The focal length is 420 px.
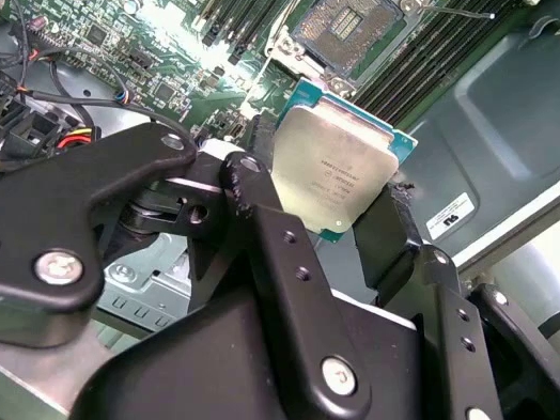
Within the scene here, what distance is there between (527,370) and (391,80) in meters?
0.245

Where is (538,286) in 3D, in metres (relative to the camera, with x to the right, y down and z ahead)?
(0.226, 0.067, 0.361)

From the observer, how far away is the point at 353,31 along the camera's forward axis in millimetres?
281

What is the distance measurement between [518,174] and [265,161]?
157 mm

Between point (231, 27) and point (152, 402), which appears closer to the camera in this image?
point (152, 402)

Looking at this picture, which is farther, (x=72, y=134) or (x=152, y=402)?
(x=72, y=134)

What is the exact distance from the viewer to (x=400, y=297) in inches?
4.44

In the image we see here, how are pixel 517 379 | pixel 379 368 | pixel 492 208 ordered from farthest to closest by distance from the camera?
pixel 492 208 > pixel 517 379 > pixel 379 368

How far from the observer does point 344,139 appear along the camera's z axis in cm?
14.0

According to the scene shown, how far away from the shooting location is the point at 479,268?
20.8cm

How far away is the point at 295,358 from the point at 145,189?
0.188ft

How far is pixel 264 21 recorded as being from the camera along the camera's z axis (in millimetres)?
280

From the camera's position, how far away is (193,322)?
70 millimetres

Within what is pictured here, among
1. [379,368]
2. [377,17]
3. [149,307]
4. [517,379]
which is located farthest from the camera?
[149,307]

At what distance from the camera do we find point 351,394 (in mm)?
62

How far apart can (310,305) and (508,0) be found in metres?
0.284

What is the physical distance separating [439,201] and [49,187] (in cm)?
22.6

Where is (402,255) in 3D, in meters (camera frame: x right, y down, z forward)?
(0.037, 0.014, 0.126)

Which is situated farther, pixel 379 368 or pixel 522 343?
pixel 522 343

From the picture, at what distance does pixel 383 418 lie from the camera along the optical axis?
69 mm

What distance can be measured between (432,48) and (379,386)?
0.887 feet

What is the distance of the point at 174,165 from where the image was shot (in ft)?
0.326

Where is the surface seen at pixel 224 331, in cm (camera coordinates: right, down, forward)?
(-0.9, 2.0, 7.0)
